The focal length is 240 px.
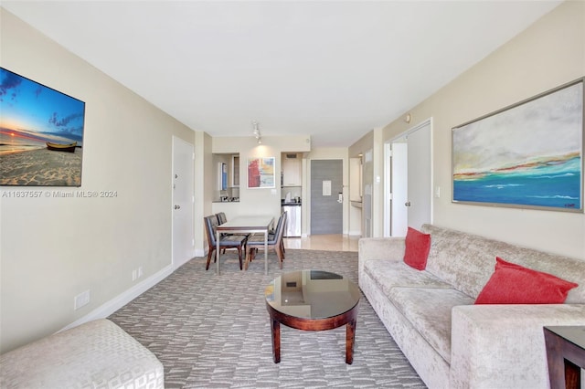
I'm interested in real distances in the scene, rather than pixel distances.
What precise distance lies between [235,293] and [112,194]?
167 centimetres

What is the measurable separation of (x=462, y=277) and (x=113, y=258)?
316 centimetres

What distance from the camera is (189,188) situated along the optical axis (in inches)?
167

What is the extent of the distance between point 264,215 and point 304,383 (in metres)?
3.55

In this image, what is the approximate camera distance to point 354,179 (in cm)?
638

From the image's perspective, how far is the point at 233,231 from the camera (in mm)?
3490

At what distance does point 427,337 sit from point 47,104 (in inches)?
116

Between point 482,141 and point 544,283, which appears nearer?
point 544,283

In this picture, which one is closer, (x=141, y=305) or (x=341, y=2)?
(x=341, y=2)

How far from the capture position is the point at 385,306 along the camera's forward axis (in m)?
2.01

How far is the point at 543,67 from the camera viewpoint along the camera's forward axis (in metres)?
1.60

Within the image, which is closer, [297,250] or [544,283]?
[544,283]

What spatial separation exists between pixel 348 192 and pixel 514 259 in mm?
4913

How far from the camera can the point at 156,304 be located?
2572 millimetres

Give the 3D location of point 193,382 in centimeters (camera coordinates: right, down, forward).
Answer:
(-63, 119, 153)

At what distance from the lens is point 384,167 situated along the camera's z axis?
4.31m

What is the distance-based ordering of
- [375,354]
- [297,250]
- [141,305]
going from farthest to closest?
1. [297,250]
2. [141,305]
3. [375,354]

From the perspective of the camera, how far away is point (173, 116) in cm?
360

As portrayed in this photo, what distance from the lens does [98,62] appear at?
2113mm

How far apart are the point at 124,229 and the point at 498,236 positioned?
11.5ft

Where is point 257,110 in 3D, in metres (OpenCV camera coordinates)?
(-0.49, -1.17, 3.36)

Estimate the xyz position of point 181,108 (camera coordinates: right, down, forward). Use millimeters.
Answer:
(-1495, -1163, 3254)

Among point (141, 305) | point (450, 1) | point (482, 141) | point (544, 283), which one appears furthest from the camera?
point (141, 305)
